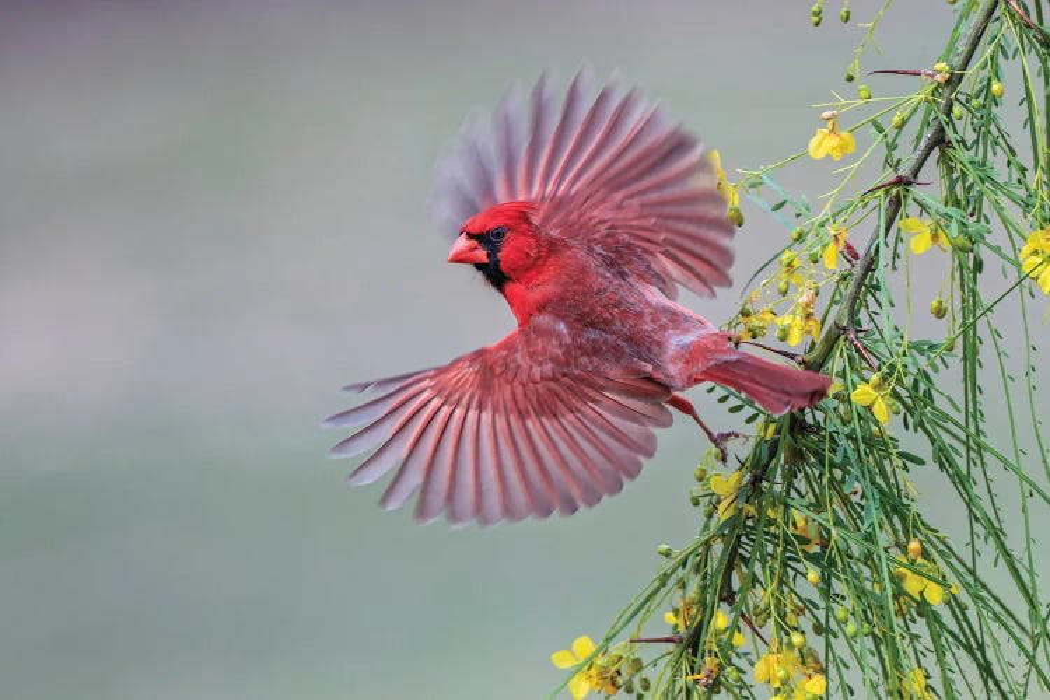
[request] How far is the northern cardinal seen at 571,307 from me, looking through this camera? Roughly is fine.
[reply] Approx. 78 cm
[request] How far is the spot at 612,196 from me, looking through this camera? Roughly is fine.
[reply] Approx. 81 cm
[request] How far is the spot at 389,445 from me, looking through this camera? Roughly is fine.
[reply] Approx. 80 cm
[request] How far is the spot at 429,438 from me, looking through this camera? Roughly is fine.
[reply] Approx. 80 cm
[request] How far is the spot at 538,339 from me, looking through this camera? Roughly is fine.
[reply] Approx. 80 cm
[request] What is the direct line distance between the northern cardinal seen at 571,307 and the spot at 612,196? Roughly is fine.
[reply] Approx. 6 cm
